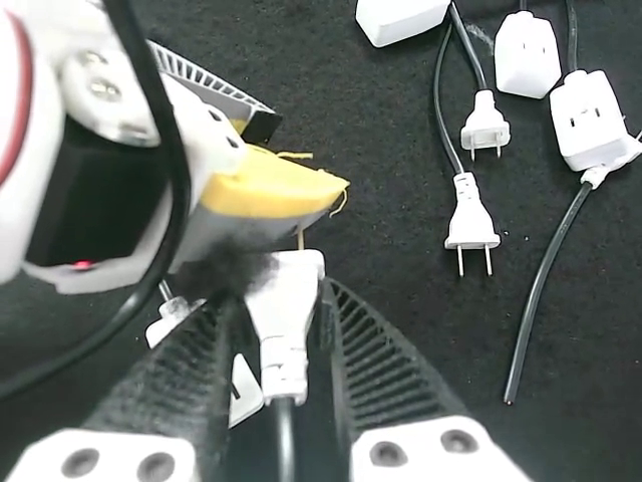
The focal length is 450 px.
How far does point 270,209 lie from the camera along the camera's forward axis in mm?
109

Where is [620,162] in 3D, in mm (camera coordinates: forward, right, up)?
(243, 162, 39)

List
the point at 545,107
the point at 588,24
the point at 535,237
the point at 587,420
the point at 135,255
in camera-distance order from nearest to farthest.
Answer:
the point at 135,255 → the point at 587,420 → the point at 535,237 → the point at 545,107 → the point at 588,24

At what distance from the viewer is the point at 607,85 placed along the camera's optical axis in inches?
9.55

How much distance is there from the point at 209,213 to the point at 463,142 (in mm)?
188

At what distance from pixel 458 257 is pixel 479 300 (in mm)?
22

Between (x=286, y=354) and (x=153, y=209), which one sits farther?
(x=286, y=354)

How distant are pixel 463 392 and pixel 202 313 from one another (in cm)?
13.6

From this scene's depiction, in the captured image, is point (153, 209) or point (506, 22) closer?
point (153, 209)

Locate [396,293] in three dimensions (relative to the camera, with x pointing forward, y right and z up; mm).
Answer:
(213, 38, -27)

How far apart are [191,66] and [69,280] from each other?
0.286 feet

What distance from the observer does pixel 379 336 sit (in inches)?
4.08

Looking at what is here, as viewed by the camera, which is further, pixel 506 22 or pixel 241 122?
pixel 506 22

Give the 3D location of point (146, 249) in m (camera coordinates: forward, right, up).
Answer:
(0.093, -0.034, -0.003)

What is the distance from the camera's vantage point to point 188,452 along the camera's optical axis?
2.86 inches

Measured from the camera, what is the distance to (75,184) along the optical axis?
68 mm

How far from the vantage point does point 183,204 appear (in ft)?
0.28

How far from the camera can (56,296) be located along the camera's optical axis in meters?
0.20

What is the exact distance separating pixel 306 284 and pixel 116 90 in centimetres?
6.7

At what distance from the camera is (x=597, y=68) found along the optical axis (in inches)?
11.16

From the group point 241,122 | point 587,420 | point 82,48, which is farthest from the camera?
point 587,420

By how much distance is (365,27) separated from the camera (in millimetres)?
270

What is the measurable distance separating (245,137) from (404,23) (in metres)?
0.15
